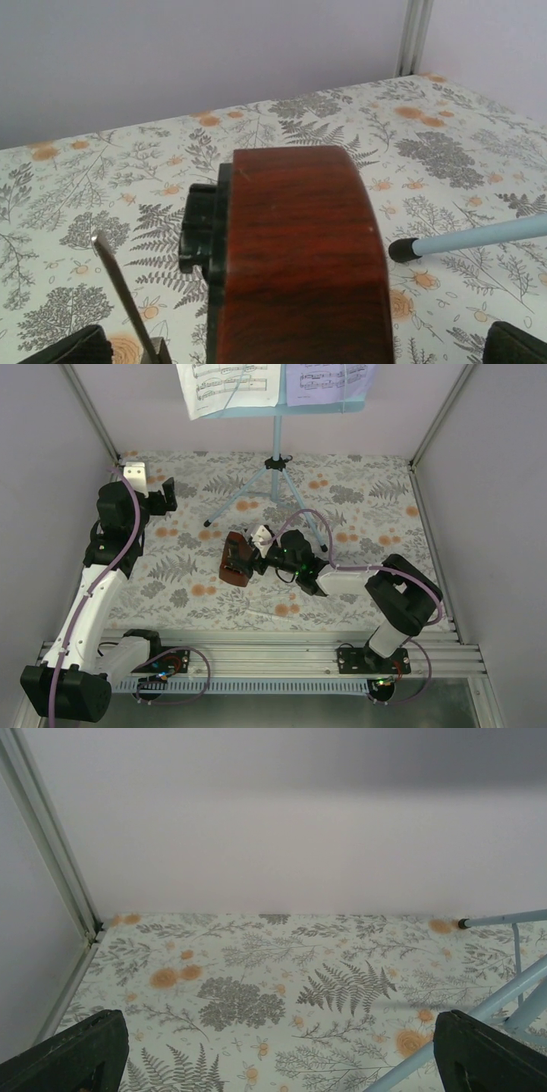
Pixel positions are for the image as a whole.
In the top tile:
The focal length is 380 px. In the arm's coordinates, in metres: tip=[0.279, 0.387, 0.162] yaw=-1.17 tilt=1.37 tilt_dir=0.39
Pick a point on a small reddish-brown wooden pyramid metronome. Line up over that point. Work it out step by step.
Small reddish-brown wooden pyramid metronome: at (297, 246)
Spot straight below the gripper: (300, 348)
Offset right in the image ≈ -0.002 m
Offset up in the image ≈ -0.013 m (as if seen from straight overhead; perspective puts the point's pixel above the landing spot)
Image right, in the arm's axes = (cos(yaw), sin(yaw)) = (cos(-1.17), sin(-1.17)) = (0.390, -0.921)
Image up, in the arm's axes = (-sin(yaw), cos(yaw)) = (0.921, 0.390)
Move = offset right · image right + offset up · image up = -0.002 · (0.390, -0.921) + (-0.013) · (0.921, 0.390) = (-0.013, -0.003) m
Target = tip + move = (0.279, 0.387) + (-0.013, -0.003) = (0.266, 0.384) m
Length of the move = √((-0.013)² + (-0.003)²) = 0.013 m
Lined up before the move (within 0.02 m)? 0.013 < 0.02, so yes
